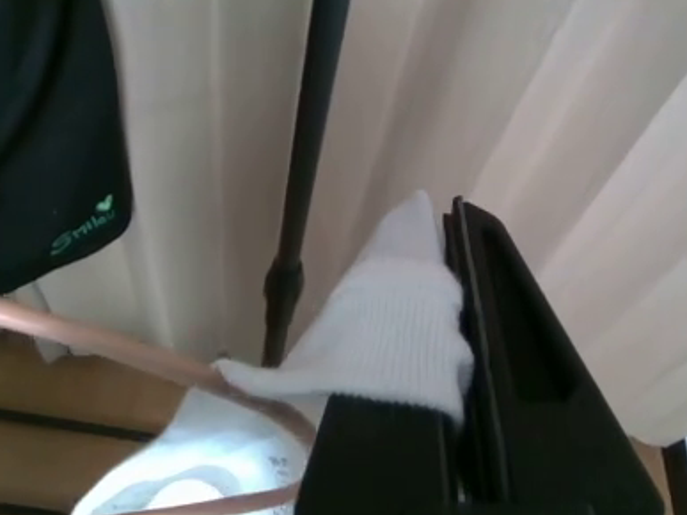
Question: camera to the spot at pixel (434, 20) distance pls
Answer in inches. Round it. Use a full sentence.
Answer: In this image, the depth of the spot at pixel (434, 20) is roughly 22 inches.

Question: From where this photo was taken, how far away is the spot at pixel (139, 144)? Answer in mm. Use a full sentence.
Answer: The distance between the lens and the spot at pixel (139, 144) is 745 millimetres.

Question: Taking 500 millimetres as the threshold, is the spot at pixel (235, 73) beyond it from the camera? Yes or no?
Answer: yes

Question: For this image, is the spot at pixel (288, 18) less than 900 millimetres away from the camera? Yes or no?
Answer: yes

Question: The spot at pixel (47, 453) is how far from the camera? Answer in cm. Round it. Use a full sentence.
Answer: The estimated depth of the spot at pixel (47, 453) from the camera is 115 centimetres.

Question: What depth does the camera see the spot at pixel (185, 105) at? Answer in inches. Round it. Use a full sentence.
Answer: The distance from the camera to the spot at pixel (185, 105) is 27 inches.

